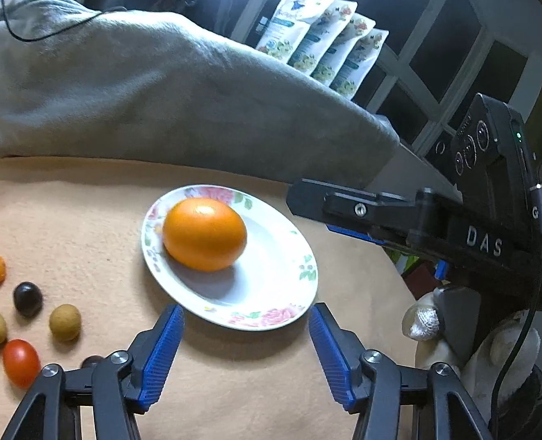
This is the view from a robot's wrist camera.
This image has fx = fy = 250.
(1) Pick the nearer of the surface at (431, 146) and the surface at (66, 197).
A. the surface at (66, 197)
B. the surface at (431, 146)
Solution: A
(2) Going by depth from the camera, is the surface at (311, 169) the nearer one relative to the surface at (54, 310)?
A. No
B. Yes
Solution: A
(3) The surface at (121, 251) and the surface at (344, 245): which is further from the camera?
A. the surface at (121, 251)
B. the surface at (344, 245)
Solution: B
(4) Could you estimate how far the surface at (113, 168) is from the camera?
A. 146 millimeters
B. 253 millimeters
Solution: B
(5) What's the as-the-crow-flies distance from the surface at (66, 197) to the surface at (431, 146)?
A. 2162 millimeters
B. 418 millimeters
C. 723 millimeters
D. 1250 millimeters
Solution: A
